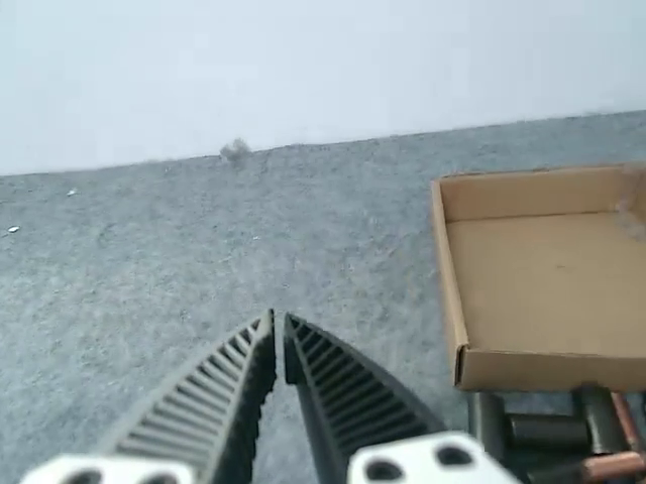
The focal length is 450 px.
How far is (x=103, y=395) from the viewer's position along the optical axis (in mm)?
308

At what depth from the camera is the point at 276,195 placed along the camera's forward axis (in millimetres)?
432

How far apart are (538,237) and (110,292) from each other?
1.119 ft

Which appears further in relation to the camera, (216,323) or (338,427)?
(216,323)

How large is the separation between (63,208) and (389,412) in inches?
19.14

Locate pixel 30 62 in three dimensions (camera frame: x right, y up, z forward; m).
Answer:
(-0.321, 0.202, 0.501)

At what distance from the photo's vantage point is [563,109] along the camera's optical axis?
505mm

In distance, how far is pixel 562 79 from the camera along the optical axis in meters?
0.487

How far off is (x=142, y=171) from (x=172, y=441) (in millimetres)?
469

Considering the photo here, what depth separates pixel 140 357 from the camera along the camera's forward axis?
32.3cm

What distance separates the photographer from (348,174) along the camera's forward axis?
1.447 feet

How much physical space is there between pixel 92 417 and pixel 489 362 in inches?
9.84

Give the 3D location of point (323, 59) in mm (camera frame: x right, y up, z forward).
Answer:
(1, 192, 473)

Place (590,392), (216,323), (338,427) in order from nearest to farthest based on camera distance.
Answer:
(338,427)
(590,392)
(216,323)

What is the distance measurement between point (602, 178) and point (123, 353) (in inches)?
14.81

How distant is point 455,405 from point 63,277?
33.8cm

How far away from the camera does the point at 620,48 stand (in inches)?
18.42

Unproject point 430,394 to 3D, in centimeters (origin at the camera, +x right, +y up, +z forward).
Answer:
(6.3, -8.8, 26.9)

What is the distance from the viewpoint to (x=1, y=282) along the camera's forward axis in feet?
1.352

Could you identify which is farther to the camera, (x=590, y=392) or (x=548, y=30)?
(x=548, y=30)

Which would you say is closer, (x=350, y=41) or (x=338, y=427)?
(x=338, y=427)

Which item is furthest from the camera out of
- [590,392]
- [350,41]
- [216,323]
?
[350,41]

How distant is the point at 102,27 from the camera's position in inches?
18.64
